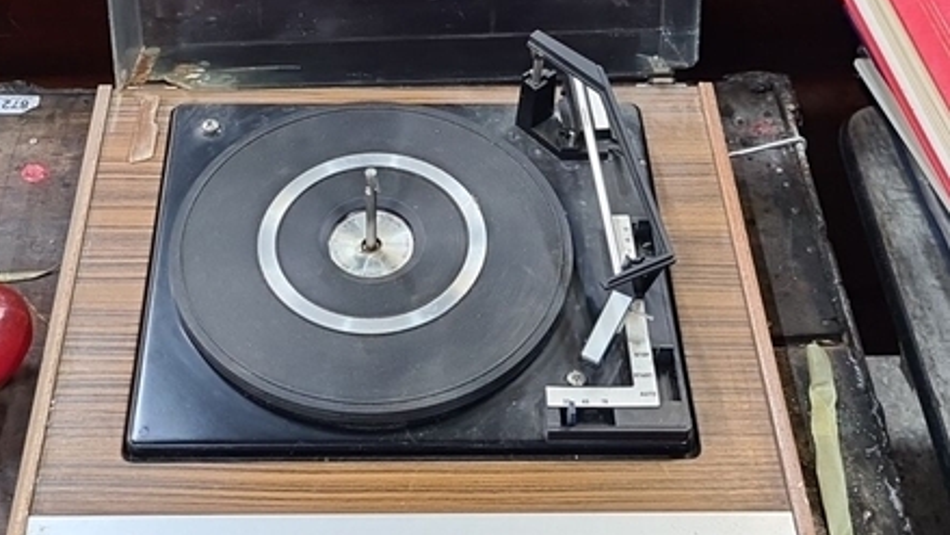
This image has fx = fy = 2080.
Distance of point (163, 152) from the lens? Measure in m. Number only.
1.339

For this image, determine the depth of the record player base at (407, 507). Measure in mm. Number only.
1156

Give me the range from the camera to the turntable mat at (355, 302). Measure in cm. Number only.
122.2

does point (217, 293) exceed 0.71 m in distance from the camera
yes

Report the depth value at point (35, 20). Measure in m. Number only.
1.664

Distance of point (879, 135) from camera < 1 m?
no

